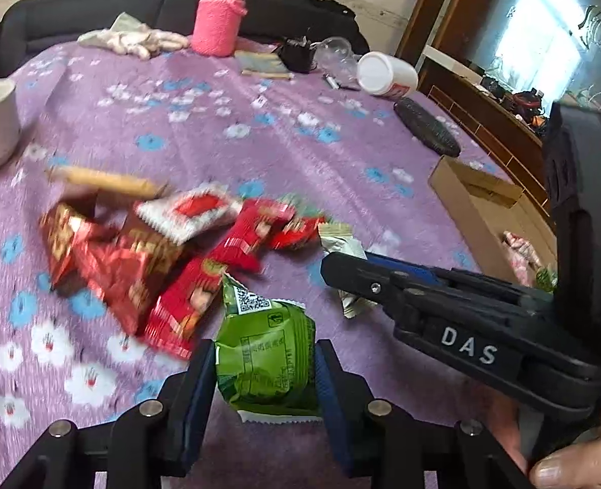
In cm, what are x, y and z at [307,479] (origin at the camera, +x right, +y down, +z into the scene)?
(0.6, 10.8, 11.6)

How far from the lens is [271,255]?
201mm

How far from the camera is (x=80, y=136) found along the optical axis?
0.733ft

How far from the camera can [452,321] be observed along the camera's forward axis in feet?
0.295

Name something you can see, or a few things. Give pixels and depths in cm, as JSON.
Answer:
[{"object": "green snack packet", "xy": [268, 356], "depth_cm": 10.6}]

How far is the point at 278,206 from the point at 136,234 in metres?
0.098

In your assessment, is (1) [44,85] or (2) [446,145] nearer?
(1) [44,85]

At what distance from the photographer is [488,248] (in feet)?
0.863

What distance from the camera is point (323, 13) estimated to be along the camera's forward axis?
1.250 m

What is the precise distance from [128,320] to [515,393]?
15.8 cm

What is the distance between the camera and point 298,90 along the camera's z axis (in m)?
0.432

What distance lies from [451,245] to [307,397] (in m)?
0.236

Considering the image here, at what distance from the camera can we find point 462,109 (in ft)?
3.657

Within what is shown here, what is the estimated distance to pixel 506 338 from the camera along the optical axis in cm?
7.6

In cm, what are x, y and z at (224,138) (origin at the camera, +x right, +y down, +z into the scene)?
(-6.9, -10.1, 27.8)

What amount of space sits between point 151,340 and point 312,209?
0.472 feet

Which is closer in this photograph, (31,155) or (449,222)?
(31,155)

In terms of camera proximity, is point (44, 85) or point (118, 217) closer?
point (118, 217)
